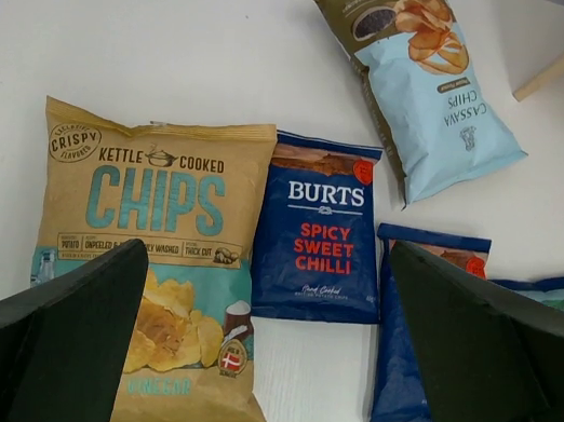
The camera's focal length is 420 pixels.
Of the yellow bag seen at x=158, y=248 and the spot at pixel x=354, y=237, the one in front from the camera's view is the yellow bag seen at x=158, y=248.
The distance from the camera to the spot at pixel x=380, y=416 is 0.391 meters.
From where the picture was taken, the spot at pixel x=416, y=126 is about 0.435 meters away.
